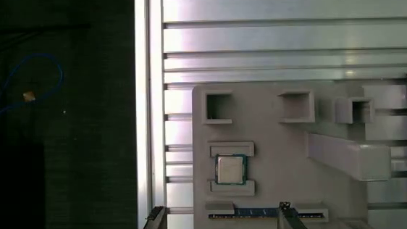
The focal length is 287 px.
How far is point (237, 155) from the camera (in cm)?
34.9
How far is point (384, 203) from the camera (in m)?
0.36
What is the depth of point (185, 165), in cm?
36.9
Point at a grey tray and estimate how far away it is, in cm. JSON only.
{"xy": [278, 165], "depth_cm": 35.9}
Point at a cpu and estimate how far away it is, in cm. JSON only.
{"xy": [229, 170], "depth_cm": 34.6}
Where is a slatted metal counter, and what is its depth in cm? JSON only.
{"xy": [278, 12], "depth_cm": 37.2}
